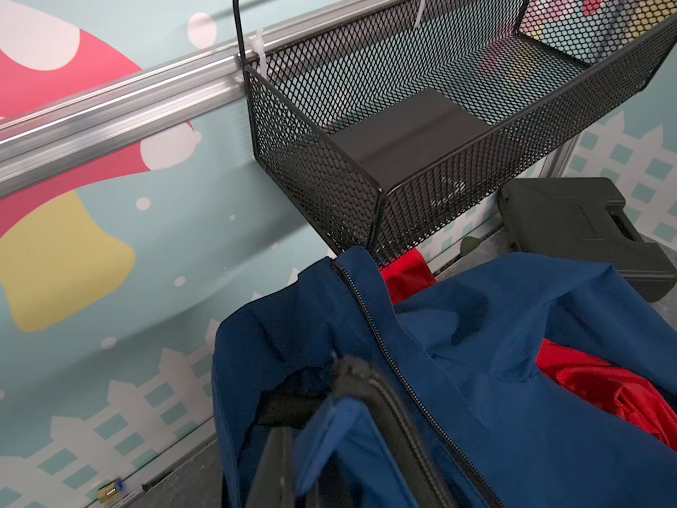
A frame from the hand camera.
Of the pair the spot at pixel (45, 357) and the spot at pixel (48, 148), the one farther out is the spot at pixel (45, 357).
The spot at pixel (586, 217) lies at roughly 67 cm from the camera.
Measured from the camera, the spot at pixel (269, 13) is 29 cm away.
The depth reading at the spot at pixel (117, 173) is 27 cm.
